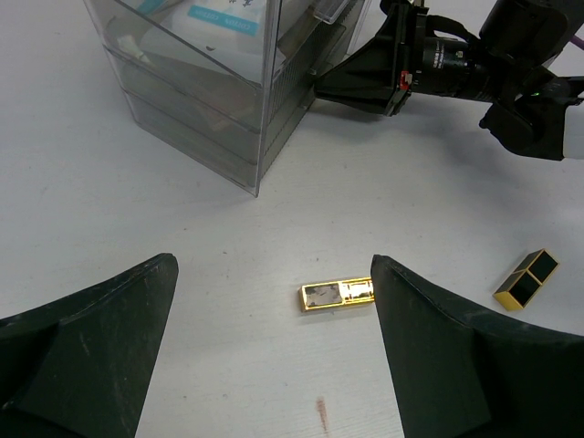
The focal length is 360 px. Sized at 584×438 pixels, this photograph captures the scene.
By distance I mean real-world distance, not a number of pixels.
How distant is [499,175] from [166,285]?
44.0cm

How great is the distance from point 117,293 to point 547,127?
0.39 meters

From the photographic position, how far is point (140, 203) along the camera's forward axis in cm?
36.9

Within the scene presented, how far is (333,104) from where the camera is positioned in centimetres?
44.6

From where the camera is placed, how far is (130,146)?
391 mm

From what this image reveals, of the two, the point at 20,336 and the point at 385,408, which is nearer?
the point at 20,336

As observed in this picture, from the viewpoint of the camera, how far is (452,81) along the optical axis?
362 millimetres

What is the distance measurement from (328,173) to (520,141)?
0.645 feet

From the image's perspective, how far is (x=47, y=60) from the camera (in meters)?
0.42

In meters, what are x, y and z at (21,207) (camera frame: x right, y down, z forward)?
(-0.262, -0.015, 0.352)

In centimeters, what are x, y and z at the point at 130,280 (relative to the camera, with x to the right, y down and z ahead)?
(-4.7, 1.8, 11.0)

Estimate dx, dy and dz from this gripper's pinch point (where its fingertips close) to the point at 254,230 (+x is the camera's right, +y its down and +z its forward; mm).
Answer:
(-27, -8, 225)

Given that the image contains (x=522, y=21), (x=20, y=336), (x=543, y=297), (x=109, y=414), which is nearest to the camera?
(x=20, y=336)

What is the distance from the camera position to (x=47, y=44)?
0.42m

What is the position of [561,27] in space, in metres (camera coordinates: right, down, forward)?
(0.230, -0.162, 0.295)

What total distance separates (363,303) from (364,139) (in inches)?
7.80

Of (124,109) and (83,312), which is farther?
(124,109)

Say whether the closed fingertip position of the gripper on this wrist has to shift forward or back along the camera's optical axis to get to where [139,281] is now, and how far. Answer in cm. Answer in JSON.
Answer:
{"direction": "back", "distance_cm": 3.5}

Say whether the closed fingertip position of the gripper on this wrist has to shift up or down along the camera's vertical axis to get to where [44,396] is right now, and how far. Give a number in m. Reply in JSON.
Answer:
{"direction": "down", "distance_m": 0.018}

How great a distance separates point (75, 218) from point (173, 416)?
21.1 cm

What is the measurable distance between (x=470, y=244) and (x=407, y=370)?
341mm

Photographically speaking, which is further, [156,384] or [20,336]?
[156,384]

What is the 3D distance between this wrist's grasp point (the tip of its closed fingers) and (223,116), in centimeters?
17.9

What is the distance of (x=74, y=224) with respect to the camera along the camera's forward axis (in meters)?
0.35

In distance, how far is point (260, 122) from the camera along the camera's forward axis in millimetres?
272

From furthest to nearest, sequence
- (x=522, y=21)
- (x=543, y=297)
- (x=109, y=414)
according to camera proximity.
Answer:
(x=543, y=297), (x=522, y=21), (x=109, y=414)

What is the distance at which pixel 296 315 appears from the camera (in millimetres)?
348
